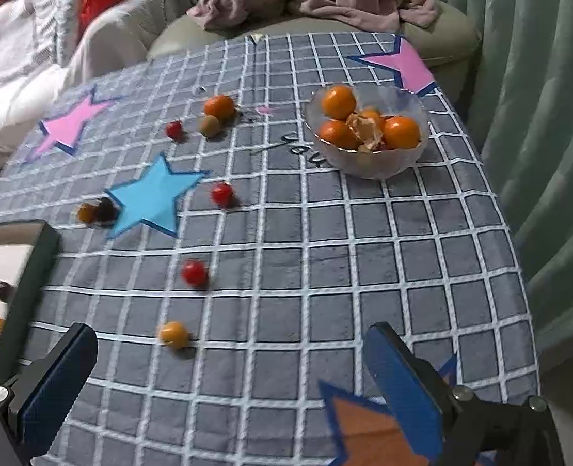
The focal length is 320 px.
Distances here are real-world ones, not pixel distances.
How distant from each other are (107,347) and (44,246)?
0.151 metres

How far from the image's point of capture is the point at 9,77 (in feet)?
3.841

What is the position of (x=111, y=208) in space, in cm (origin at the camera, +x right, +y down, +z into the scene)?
(-19.0, -2.8, 31.0)

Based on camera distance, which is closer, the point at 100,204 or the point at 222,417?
the point at 222,417

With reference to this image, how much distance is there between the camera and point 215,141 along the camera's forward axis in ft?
1.179

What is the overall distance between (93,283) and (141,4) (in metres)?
1.032

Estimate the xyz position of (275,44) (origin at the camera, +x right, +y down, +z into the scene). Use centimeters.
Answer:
(-0.7, -33.0, 49.0)

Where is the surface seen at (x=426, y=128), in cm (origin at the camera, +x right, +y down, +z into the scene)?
(13.6, -9.6, 26.8)

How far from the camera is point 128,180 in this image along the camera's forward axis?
0.344m

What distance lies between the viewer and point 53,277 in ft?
0.898

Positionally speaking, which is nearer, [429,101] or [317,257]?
[317,257]

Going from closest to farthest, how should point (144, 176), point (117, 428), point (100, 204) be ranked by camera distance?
point (117, 428) < point (100, 204) < point (144, 176)

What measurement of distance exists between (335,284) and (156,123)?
13.13 inches

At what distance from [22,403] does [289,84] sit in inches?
17.67

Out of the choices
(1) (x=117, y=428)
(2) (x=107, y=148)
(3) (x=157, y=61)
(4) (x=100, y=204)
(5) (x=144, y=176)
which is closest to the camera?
(1) (x=117, y=428)

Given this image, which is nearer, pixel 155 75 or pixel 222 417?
pixel 222 417

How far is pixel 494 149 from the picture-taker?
73.4 cm

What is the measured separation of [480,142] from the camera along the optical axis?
2.675 ft

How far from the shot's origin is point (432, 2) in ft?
2.089

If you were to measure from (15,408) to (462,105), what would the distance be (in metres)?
1.086

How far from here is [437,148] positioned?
0.316m

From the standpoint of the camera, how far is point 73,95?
1.771 feet

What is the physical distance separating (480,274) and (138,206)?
342 millimetres
